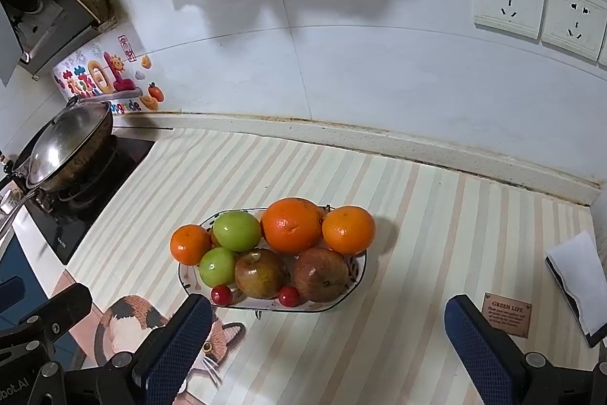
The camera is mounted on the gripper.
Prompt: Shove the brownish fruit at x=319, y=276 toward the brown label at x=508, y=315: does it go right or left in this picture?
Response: right

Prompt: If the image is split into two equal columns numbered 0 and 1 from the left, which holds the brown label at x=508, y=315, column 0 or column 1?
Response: column 1

